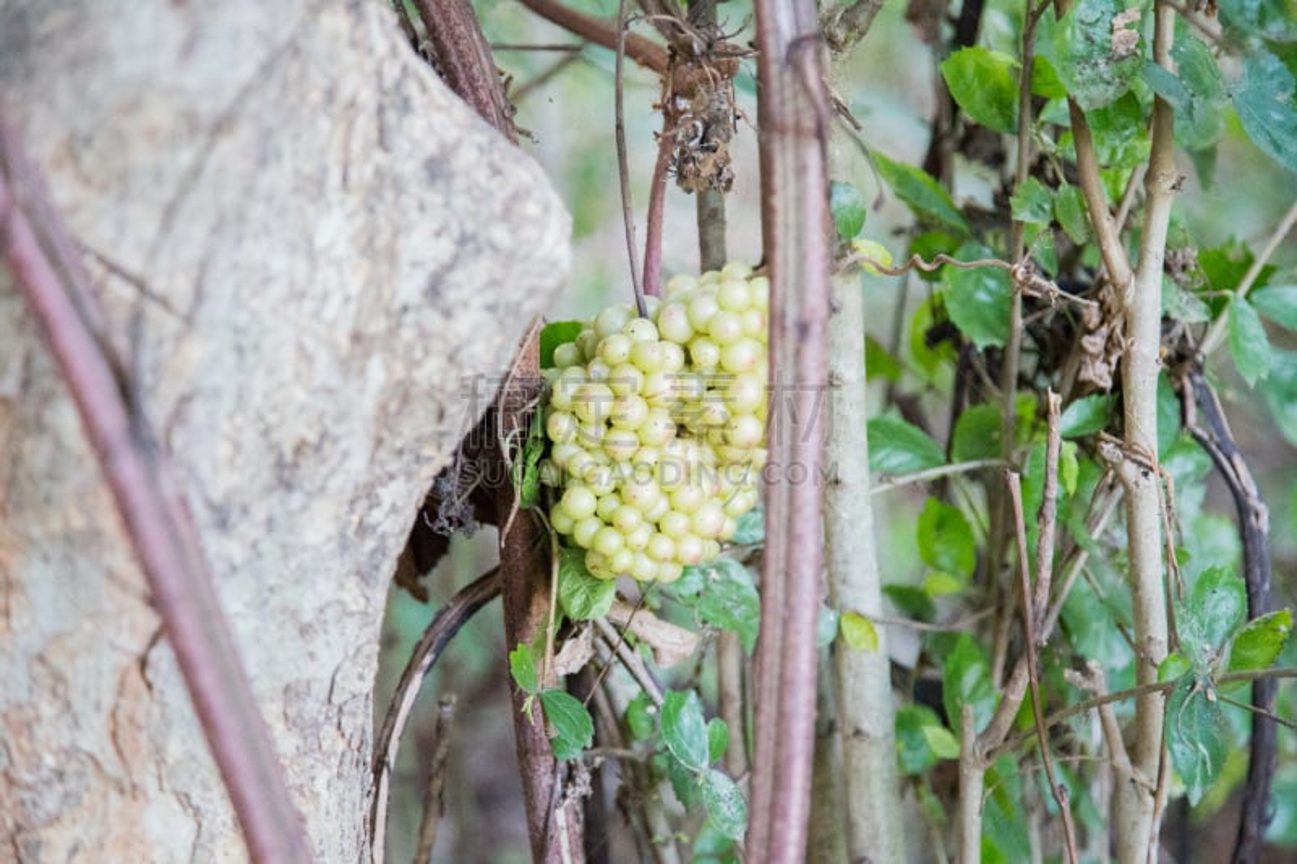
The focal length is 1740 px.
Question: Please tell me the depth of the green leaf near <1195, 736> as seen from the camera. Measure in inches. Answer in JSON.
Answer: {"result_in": 24.2}

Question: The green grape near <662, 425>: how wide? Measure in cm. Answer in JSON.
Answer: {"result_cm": 7.5}

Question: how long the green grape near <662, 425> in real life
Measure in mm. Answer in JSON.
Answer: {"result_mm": 108}

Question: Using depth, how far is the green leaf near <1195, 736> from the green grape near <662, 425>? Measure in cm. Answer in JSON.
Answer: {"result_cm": 22.7}

